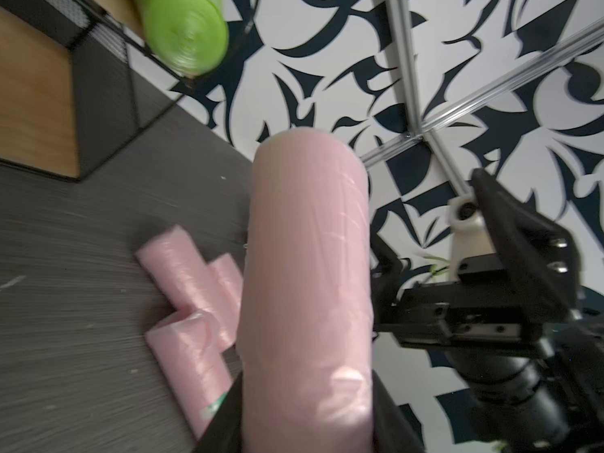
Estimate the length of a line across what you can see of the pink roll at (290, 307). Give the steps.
True size ≈ 3.9 cm
Edges: (241, 308), (371, 306)
Size in pixels = √((371 − 241)² + (308 − 306)²) = 130 px
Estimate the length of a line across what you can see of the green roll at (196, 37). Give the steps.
True size ≈ 4.9 cm
Edges: (145, 37), (228, 37)
Size in pixels = 228 − 145 = 83 px
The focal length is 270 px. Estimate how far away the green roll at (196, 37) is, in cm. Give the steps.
Distance from the camera = focal length × true size / size in pixels = 270 × 4.9 / 83 = 15.9 cm
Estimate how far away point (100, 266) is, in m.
0.256
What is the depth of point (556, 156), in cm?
67.5
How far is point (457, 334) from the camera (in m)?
0.185
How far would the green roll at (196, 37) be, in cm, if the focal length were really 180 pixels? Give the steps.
Distance from the camera = focal length × true size / size in pixels = 180 × 4.9 / 83 = 10.6 cm
